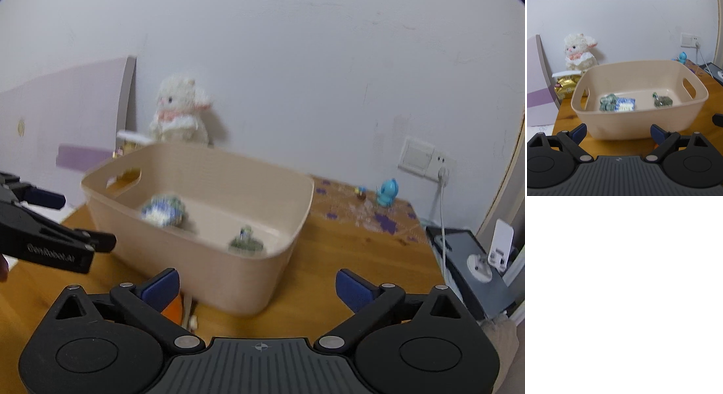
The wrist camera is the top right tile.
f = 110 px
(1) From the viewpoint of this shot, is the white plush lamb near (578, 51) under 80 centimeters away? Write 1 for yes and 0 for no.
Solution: 1
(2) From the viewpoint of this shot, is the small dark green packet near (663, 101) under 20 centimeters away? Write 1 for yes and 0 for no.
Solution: 0
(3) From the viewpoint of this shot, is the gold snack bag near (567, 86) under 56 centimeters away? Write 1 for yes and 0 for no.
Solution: 1
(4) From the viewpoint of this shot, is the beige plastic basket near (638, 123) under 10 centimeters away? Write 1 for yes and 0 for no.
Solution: 0
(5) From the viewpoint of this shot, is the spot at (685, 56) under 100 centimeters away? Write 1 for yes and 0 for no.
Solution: 1
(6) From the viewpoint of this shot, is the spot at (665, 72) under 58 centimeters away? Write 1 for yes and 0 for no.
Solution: 1
